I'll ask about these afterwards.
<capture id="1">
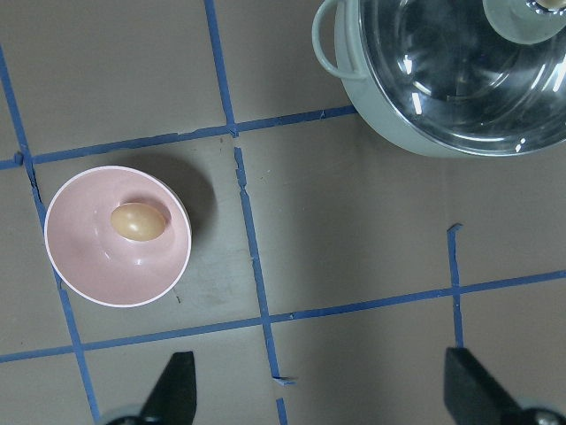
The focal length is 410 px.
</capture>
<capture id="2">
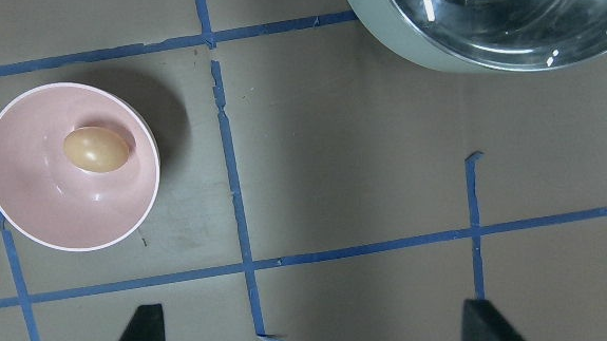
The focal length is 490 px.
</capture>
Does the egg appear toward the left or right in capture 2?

left

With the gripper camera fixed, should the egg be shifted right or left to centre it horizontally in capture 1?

right

